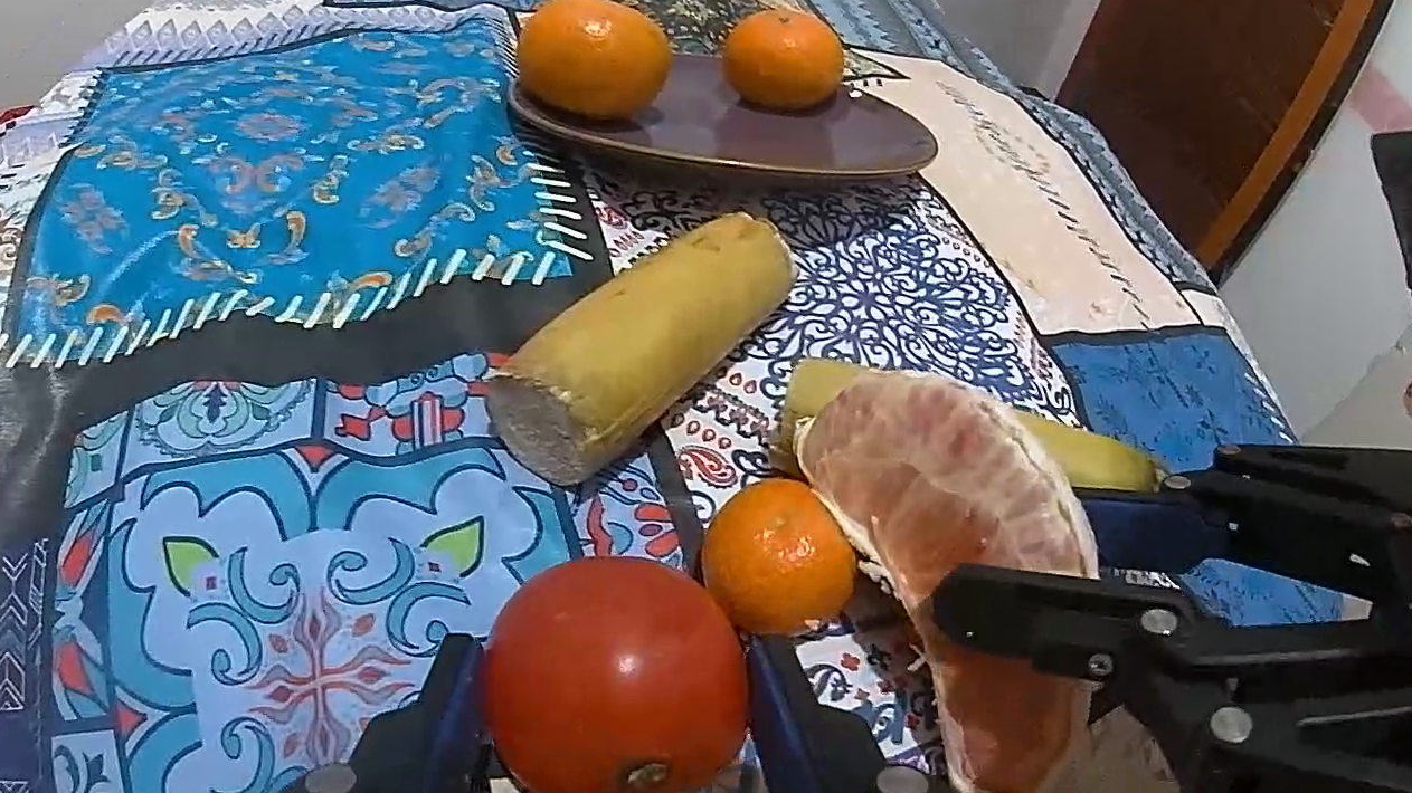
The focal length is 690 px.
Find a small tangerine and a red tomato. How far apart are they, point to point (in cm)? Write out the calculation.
Small tangerine: pixel (778, 553), depth ≈ 14.6 cm
Red tomato: pixel (616, 687), depth ≈ 10.2 cm
Gap in the image plane ≈ 3.8 cm
Depth gap = 14.6 - 10.2 = 4.4 cm
Straight-line distance = √(gap in the image plane² + depth gap²) = √(3.8² + 4.4²) = 5.8 cm
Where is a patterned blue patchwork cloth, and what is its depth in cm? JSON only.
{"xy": [284, 182], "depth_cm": 22.5}
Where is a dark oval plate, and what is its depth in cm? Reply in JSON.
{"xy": [832, 143], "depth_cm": 28.7}
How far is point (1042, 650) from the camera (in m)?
0.103
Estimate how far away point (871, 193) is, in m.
0.269
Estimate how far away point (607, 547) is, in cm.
17.0
